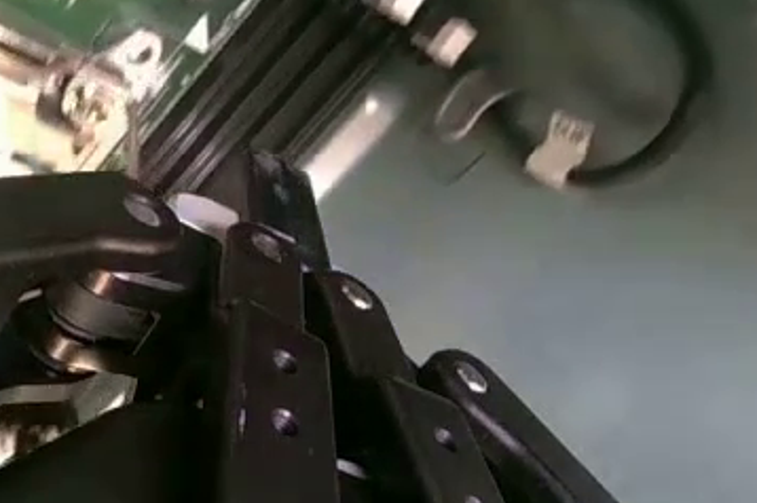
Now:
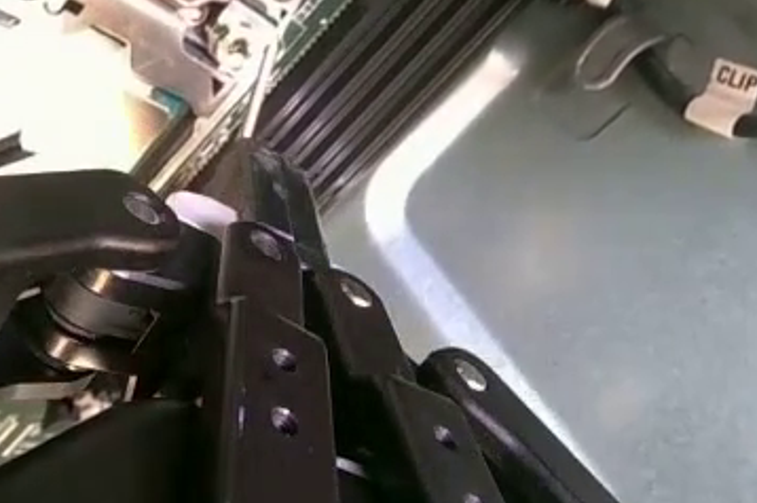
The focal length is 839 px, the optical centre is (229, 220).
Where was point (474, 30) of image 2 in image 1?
[336, 85]
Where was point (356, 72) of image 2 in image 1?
[225, 126]
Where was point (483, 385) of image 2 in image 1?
on the gripper
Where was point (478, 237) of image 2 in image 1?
hidden
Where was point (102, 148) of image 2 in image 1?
out of view
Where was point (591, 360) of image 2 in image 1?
hidden
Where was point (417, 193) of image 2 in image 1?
hidden
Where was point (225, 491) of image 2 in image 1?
on the gripper
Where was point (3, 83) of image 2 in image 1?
out of view
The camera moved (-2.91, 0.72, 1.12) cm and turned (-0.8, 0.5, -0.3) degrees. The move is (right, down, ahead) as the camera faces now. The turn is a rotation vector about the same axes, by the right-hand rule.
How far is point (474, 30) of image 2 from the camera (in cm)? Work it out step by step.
In image 1: (336, 85)
Lens distortion: small
With the camera's turn undone = (336, 85) rotated by (0.8, -0.5, 0.3) degrees = (330, 74)
Shift in x = 330 − 474 = -144 px
Pixels from centre = 330 − 229 = 101 px
Depth = (focal length × move right − pixels from centre × move ahead) / shift = (839 × (-2.91) − 101 × 1.12) / (-144) = (-2441.49 − 113.12) / (-144) = -2554.61 / (-144) = 17.7 cm
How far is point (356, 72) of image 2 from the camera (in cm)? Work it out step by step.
In image 1: (225, 126)
Lens distortion: small
With the camera's turn undone = (225, 126) rotated by (0.8, -0.5, 0.3) degrees = (218, 114)
Shift in x = 218 − 356 = -138 px
Pixels from centre = 218 − 229 = -11 px
Depth = (focal length × move right − pixels from centre × move ahead) / shift = (839 × (-2.91) − (-11) × 1.12) / (-138) = (-2441.49 − (-12.32)) / (-138) = -2429.17 / (-138) = 17.6 cm
